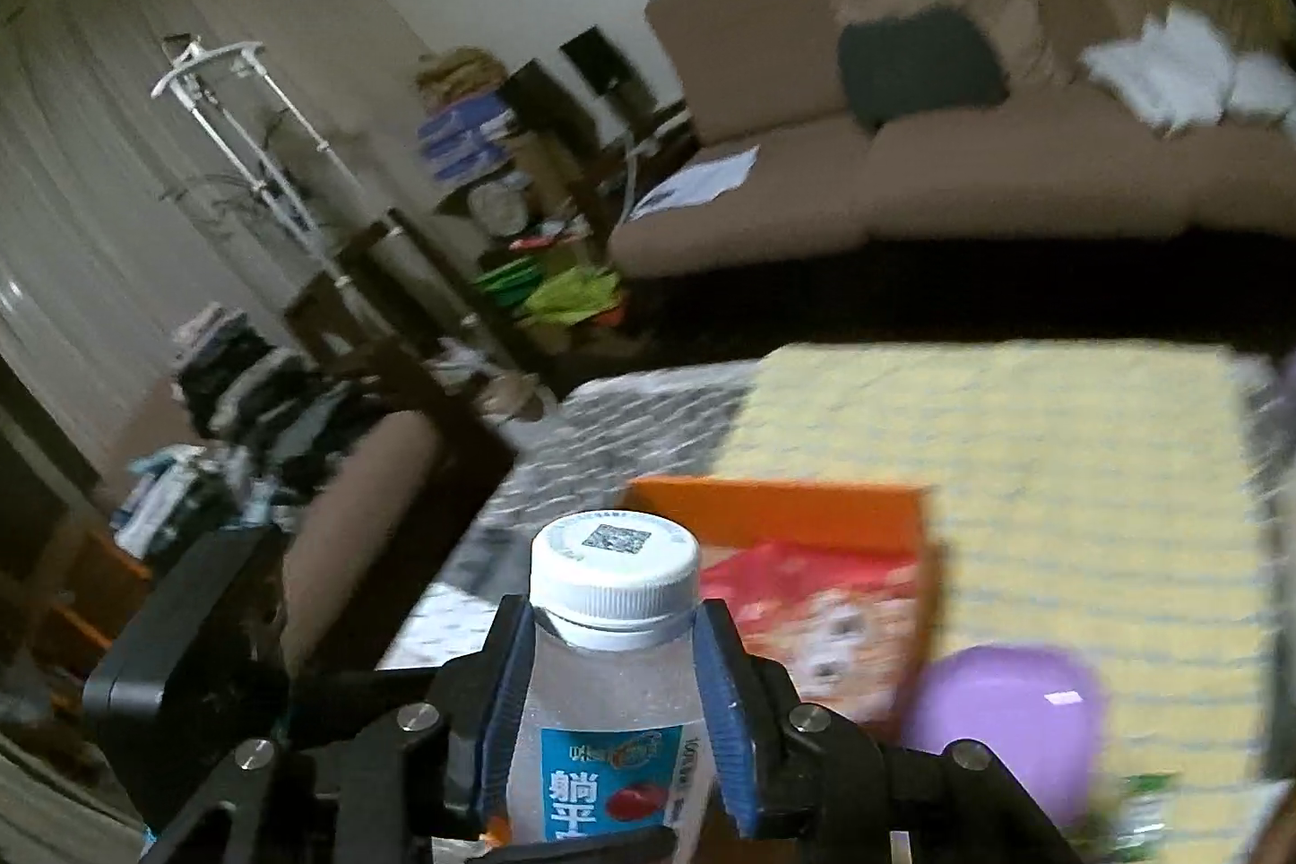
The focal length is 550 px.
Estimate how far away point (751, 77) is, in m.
1.092
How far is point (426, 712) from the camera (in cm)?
8.1
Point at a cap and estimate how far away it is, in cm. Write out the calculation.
Position in the image: (611, 579)
Opposite edges: (530, 577), (697, 583)
Size in the image = √((697 − 530)² + (583 − 577)²) = 167 px
Physical size ≈ 3.9 cm
Depth = focal length × physical size / size in the image = 550 × 3.9 / 167 = 12.8 cm
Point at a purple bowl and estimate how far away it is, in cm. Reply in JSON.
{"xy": [1034, 704], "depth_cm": 25.7}
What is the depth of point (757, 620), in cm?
40.2
